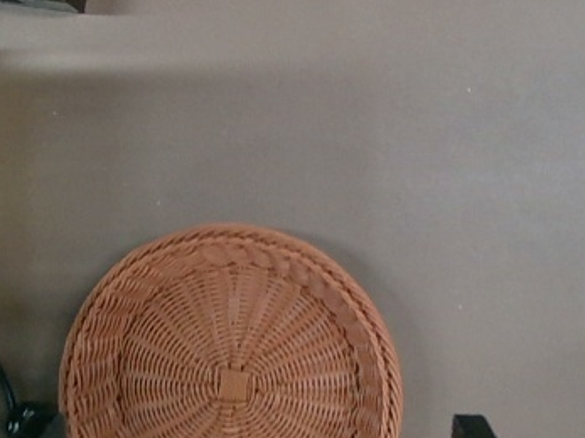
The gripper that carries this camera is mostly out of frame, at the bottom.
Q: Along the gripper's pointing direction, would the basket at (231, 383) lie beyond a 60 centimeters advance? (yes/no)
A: No
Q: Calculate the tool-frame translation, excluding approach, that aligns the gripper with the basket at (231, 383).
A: Left 5.9 centimeters and down 16.8 centimeters
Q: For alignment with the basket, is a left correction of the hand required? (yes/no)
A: Yes
